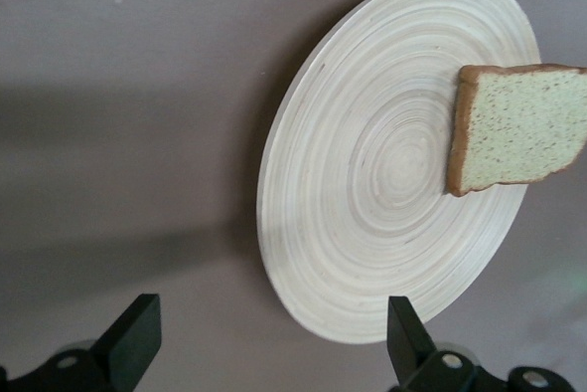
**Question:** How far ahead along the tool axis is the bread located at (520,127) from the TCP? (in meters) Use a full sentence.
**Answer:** To be level with the bread located at (520,127), the gripper must still advance 0.179 metres.

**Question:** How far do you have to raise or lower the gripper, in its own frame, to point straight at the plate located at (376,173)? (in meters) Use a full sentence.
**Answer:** The vertical component of the plate located at (376,173)'s offset from the gripper axis, in the wrist image, is 0.036 metres up.

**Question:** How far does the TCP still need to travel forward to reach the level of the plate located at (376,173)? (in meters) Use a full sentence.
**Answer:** The gripper's remaining advance to be level with the plate located at (376,173) is 0.151 metres.

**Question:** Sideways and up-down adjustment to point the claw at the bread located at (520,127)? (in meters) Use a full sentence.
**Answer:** The horizontal and vertical correction to target the bread located at (520,127) is 0.204 metres right and 0.073 metres up.

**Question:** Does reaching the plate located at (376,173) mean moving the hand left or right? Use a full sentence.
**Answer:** To bring the tool in line with the plate located at (376,173), nudge it right.

